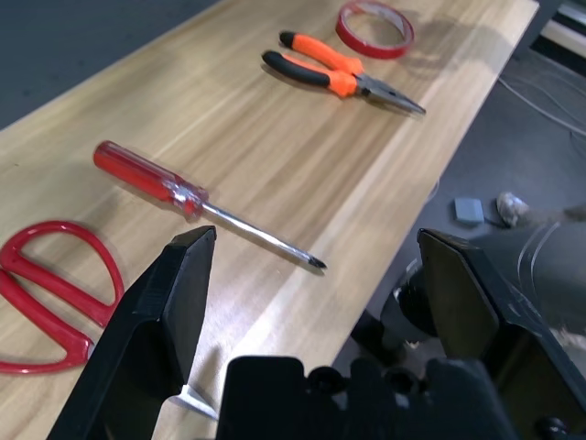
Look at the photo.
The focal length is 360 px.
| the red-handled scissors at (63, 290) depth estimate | 216 mm |
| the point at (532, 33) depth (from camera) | 1466 mm |
